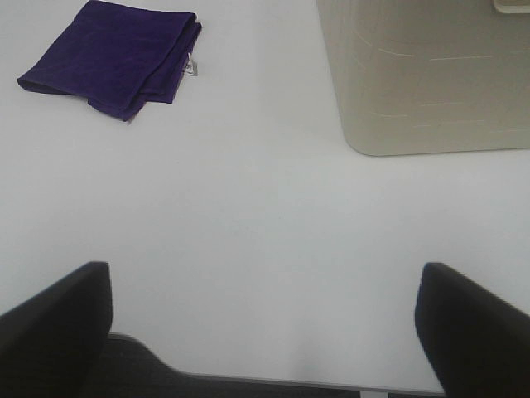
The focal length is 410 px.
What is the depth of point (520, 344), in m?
0.079
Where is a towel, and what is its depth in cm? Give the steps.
Location: (120, 55)
Edges: (60, 35), (181, 74)
Size in pixels = √((181 - 60)² + (74 - 35)²) = 127 px
True size ≈ 15.5 cm
Depth = focal length × true size / size in pixels = 410 × 15.5 / 127 = 50.0 cm
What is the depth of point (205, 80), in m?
0.483
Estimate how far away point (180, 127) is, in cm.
44.3
